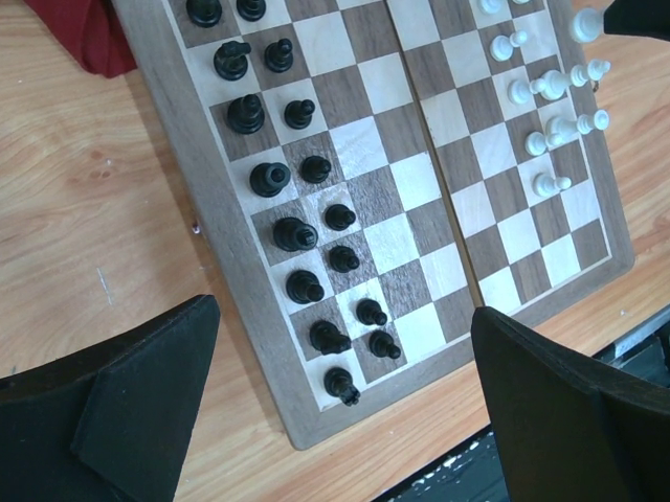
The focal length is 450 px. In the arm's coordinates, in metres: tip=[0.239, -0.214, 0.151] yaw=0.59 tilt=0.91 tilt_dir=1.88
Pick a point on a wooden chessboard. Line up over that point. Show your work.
Wooden chessboard: at (462, 243)
Where the gripper would land: (278, 284)
Offset right in the image ≈ 0.121 m
Offset up in the image ≈ 0.026 m
Image right, in the arm's axes = (cos(yaw), sin(yaw)) = (cos(0.59), sin(0.59)) = (0.831, 0.556)
Image up, in the arm's axes = (-sin(yaw), cos(yaw)) = (-0.556, 0.831)
Move = offset right × image right + offset up × image up = 0.121 × (0.831, 0.556) + 0.026 × (-0.556, 0.831) = (0.086, 0.089) m
Goal = tip + move = (0.239, -0.214) + (0.086, 0.089) = (0.325, -0.125) m
Distance to move = √(0.086² + 0.089²) = 0.124 m
Lined up before moving (within 0.02 m)? 0.124 ≥ 0.02, so no
